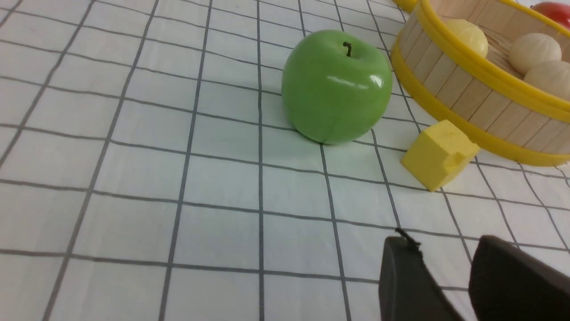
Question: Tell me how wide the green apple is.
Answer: 78 mm.

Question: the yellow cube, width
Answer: 48 mm.

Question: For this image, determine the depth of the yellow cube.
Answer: 289 mm.

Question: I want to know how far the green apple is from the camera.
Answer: 264 mm.

